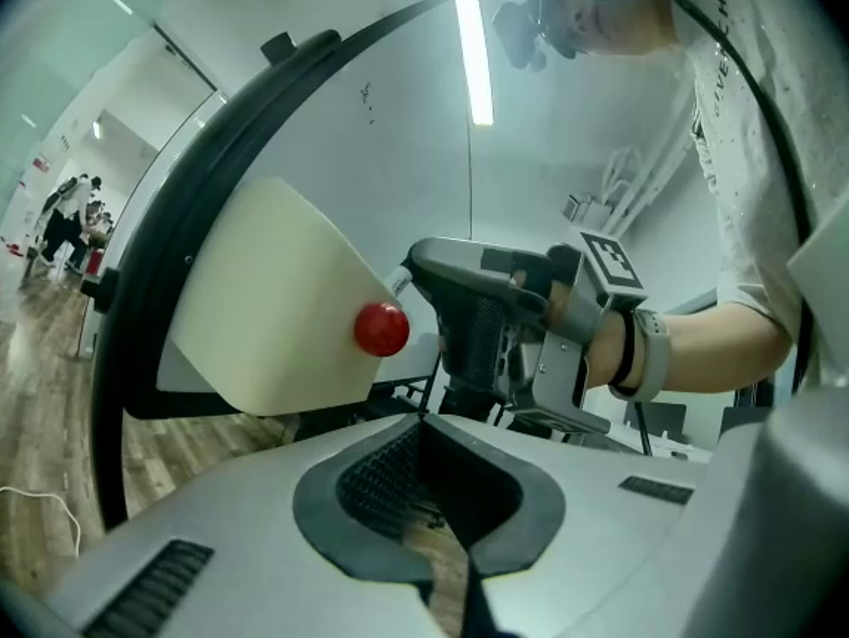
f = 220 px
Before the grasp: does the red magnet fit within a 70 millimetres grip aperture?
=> yes
